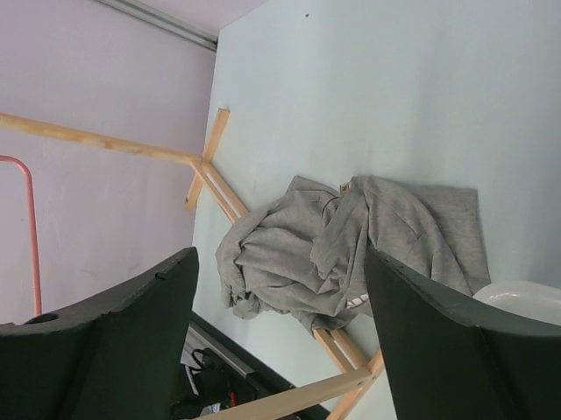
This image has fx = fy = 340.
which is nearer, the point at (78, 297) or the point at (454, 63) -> The point at (454, 63).
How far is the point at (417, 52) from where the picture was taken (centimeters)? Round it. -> 43 cm.
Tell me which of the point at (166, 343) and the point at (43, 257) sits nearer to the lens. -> The point at (166, 343).
